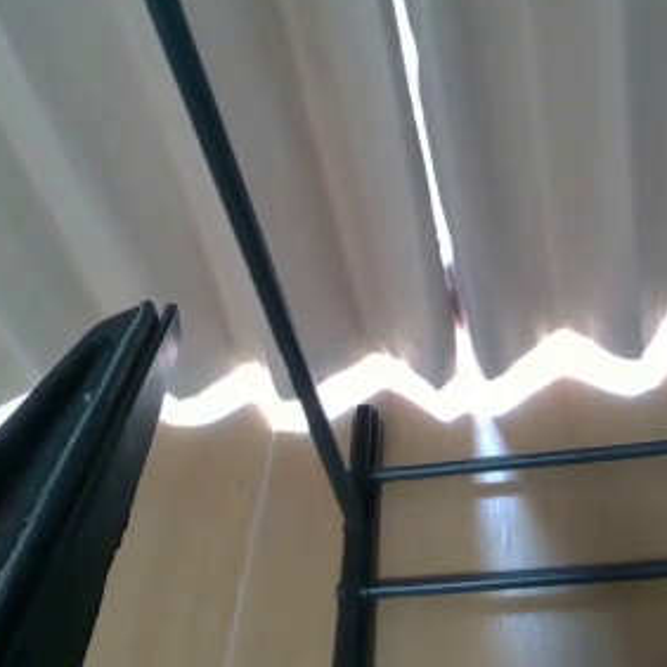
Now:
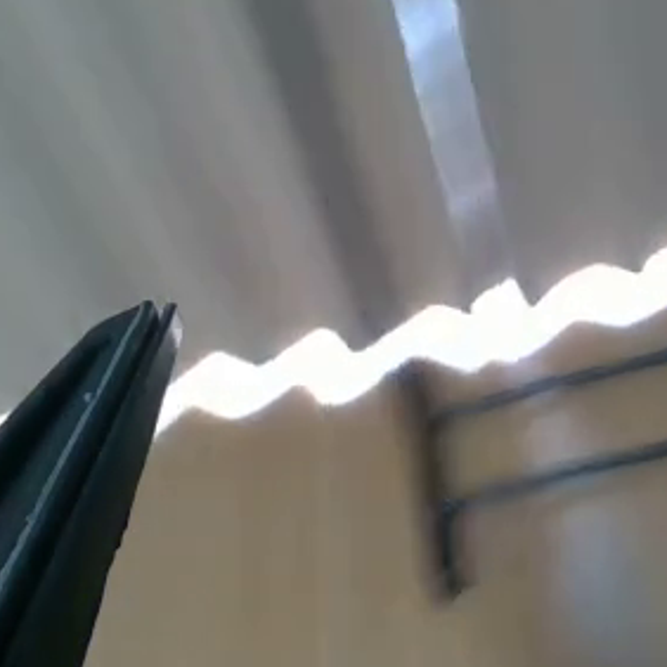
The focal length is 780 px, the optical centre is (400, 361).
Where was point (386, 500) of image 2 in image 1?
[302, 574]
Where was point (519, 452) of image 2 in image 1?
[455, 541]
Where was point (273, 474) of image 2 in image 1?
[188, 519]
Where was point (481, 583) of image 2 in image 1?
out of view
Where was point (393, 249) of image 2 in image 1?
[347, 284]
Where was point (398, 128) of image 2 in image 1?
[356, 157]
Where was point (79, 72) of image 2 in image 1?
out of view
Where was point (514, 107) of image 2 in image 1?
[494, 148]
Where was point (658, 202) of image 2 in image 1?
[654, 268]
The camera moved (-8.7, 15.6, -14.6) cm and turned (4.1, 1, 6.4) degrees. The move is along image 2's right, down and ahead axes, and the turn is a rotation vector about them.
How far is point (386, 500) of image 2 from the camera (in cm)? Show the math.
In image 1: (302, 574)
Lens distortion: small
Corrected for the turn = (302, 574) rotated by (-4.1, -1, -6.4) degrees = (314, 646)
Disparity in y = 646 - 500 = 146 px
Pixels from centre = 646 - 361 = 285 px
Depth = (focal length * move down - pixels from centre * move ahead) / disparity = (780 * 15.6 - 285 * (-14.6)) / 146 = (12168 - (-4161)) / 146 = 16329 / 146 = 111.8 cm
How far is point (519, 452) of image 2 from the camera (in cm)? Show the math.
In image 1: (455, 541)
Lens distortion: small
Corrected for the turn = (455, 541) rotated by (-4.1, -1, -6.4) degrees = (465, 594)
Disparity in y = 594 - 452 = 142 px
Pixels from centre = 594 - 361 = 233 px
Depth = (focal length * move down - pixels from centre * move ahead) / disparity = (780 * 15.6 - 233 * (-14.6)) / 142 = (12168 - (-3401.8)) / 142 = 15569.8 / 142 = 109.6 cm
